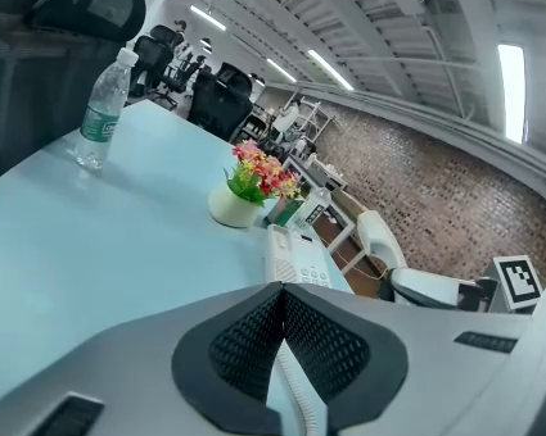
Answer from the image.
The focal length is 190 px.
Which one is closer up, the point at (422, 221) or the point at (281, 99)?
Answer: The point at (422, 221) is nearer.
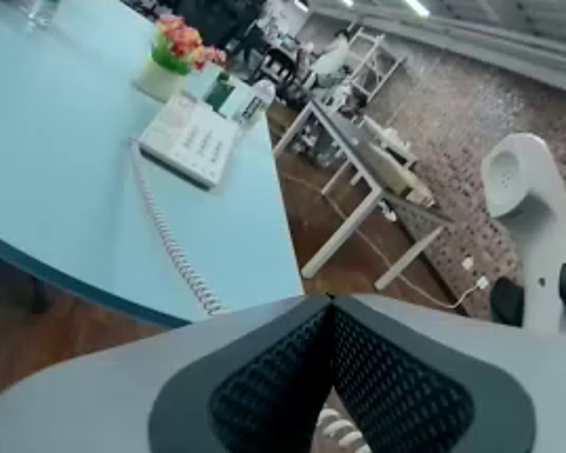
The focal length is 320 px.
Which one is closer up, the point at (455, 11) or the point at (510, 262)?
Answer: The point at (510, 262) is nearer.
